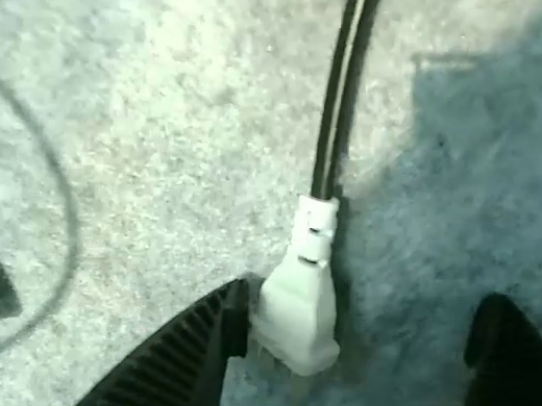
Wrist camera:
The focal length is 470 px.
(1) What's the distance to the surface at (327, 135) from the camera position? (Unit: cm) Tell me briefly.
Solution: Looks like 10.1 cm.
(2) Tell me the distance between the surface at (142, 165) and the surface at (262, 233). (Unit: cm) Answer in a sentence.
Solution: They're about 3.2 cm apart.
(3) Judging from the image, how far is the surface at (38, 300) from the surface at (32, 183)? (Unit: cm) Tell me briefly.
Solution: Estimated: 3.3 cm.
(4) From the camera, how far is the surface at (32, 183)? (Unit: cm) Answer in a sentence.
Solution: That's 11.4 cm.
(5) For this image, is the surface at (142, 165) less than 7 cm away from the camera? (Y/N)
Solution: N
(6) Say the depth of the surface at (475, 283). (Unit: cm) Tell me briefly.
Solution: About 11.2 cm.
(7) What depth would a depth sensor at the camera report for the surface at (79, 160)? (Unit: cm) Tell me briefly.
Solution: Roughly 11.1 cm from the viewpoint.
